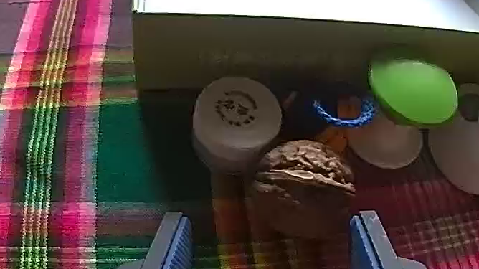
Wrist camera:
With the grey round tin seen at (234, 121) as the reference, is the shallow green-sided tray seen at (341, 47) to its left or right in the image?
right
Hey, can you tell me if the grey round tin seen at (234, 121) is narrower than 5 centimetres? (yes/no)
yes
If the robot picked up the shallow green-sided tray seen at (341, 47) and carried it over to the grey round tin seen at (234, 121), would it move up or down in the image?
down
